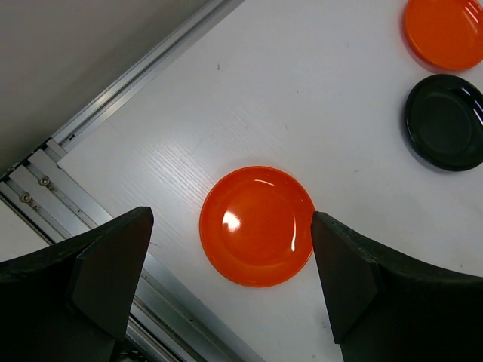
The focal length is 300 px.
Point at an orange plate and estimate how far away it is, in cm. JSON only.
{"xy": [255, 219], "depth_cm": 38.2}
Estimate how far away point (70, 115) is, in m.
0.404
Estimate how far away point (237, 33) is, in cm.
42.2
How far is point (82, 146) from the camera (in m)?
0.367
